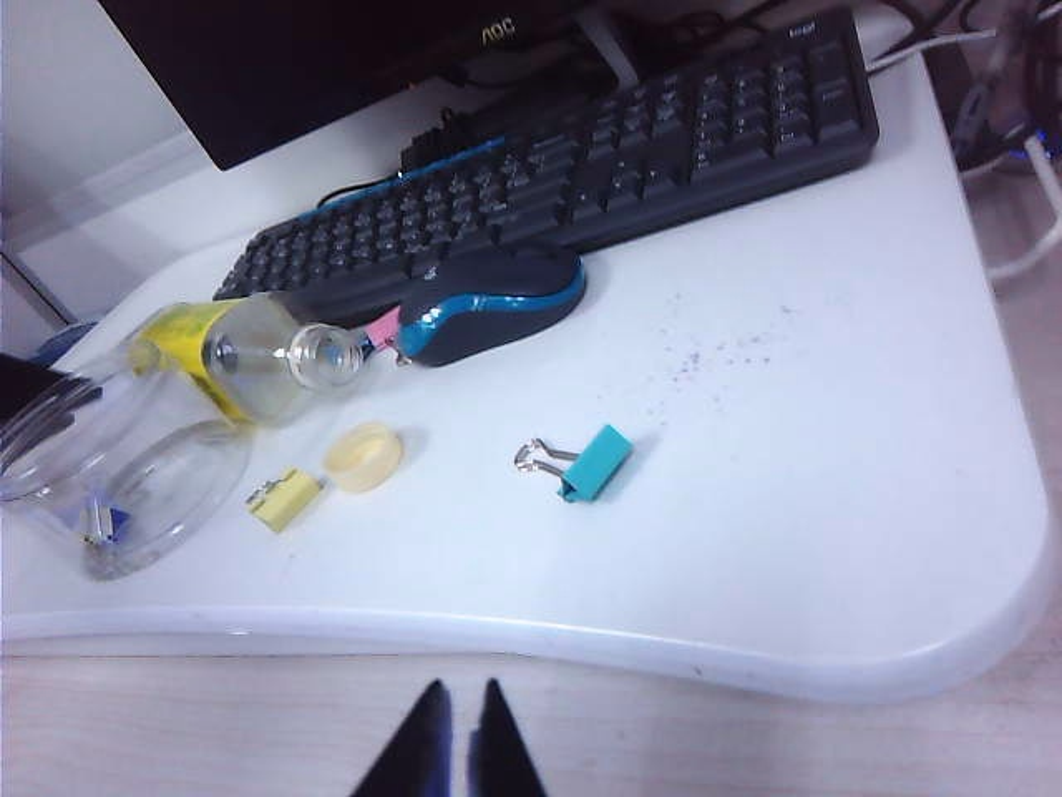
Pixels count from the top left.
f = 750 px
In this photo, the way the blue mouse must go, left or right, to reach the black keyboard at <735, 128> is right.
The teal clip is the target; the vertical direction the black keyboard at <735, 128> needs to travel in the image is down.
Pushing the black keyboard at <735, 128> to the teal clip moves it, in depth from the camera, closer
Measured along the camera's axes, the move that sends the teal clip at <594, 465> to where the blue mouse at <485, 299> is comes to 43 mm to the left, 66 mm up and 96 mm forward.
